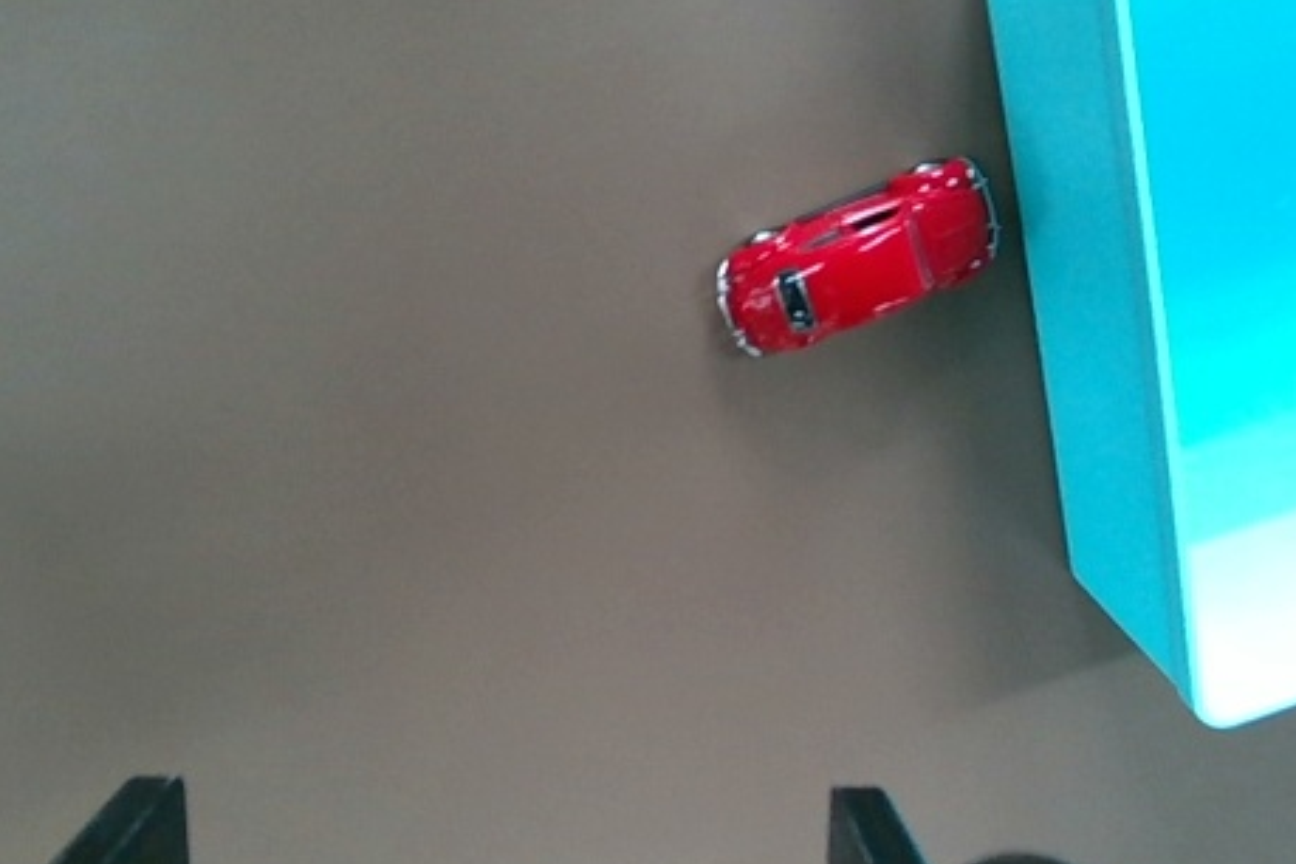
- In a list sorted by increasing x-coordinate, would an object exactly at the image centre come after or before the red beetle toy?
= before
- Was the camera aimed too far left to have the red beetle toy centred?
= yes
